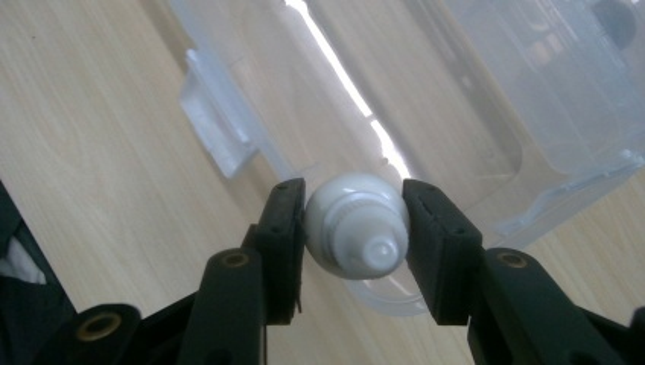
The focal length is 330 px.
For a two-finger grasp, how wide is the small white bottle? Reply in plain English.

The real width of the small white bottle is roughly 2.7cm.

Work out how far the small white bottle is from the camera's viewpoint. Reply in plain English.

Measured from the camera, the small white bottle is 8.0cm away.

